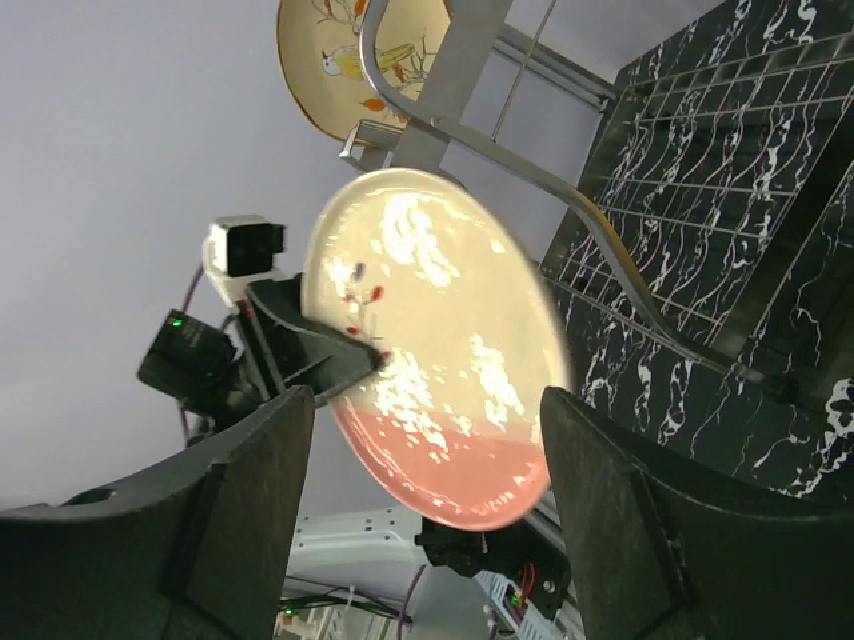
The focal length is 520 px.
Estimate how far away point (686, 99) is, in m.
0.704
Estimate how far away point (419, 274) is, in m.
0.283
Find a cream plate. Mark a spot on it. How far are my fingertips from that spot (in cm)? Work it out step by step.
Where the fingertips would meet: at (425, 393), depth ≈ 14.9 cm
Cream plate: at (414, 272), depth ≈ 28.6 cm
Forward = object depth − fingertip depth = 28.6 − 14.9 = 13.7 cm
Right of the fingertips ≈ -0.8 cm
Down from the fingertips ≈ -4.8 cm
Total distance = √(forward² + right² + down²) = √(13.7² + (-0.8)² + (-4.8)²) = 14.5 cm
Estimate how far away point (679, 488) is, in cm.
7.3
